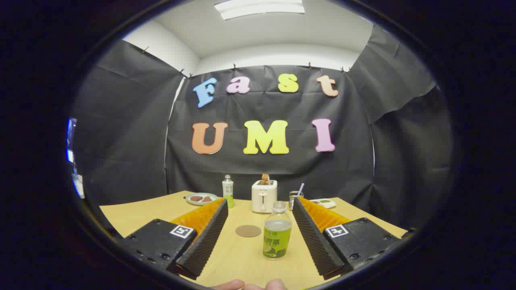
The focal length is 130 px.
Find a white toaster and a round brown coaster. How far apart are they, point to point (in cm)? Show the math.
White toaster: at (264, 195), depth ~ 58.5 cm
Round brown coaster: at (248, 231), depth ~ 38.6 cm
Difference in the image plane ~ 11.2 cm
Depth difference = 58.5 - 38.6 = 19.9 cm
Total distance = sqrt(difference in the image plane**2 + depth difference**2) = sqrt(11.2**2 + 19.9**2) = 22.8 cm
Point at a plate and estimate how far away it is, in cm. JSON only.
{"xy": [200, 198], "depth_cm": 68.6}
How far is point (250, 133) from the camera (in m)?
0.954
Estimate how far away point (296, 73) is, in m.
1.003
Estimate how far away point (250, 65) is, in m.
1.125
